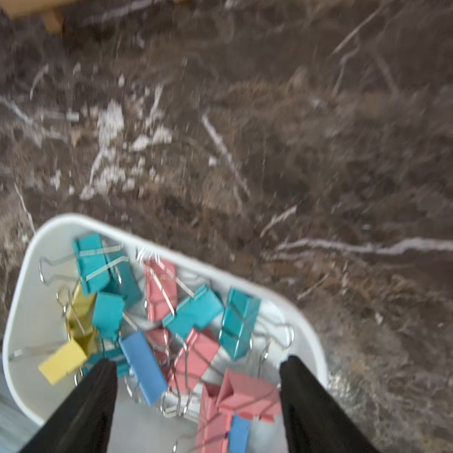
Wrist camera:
> Suppose the image is mirrored so that its left and right trade places. Is the yellow clip at [68, 358] then on the right or left side?
Right.
> Once the picture is given a quarter turn to the left, is the yellow clip at [68, 358] positioned higher or lower than the upended pink clip at [201, 346]?
Lower.
> If you counted objects on each side of the photo's vertical midline, which side's count, left or right, would leave out the blue clip at [134, 346]?
Right.
> If a wiper moved leftward across the whole photo, which would it pass later, the blue clip at [134, 346] or the pink binder clip at [249, 396]?
The blue clip.
